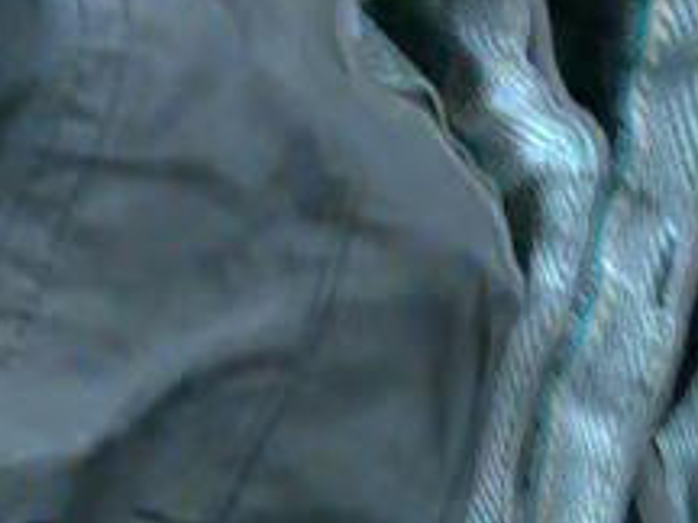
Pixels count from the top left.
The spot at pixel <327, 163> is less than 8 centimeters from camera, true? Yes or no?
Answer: No.
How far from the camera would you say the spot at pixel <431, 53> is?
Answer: 15.7 centimeters.
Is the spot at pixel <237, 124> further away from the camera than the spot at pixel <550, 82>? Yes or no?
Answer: Yes.
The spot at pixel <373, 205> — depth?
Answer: 17.5 centimeters.
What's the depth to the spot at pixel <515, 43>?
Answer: 14.9 centimeters.
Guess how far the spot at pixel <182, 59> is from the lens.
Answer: 17.9 centimeters.
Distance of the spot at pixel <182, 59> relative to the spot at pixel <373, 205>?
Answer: 3.9 centimeters.
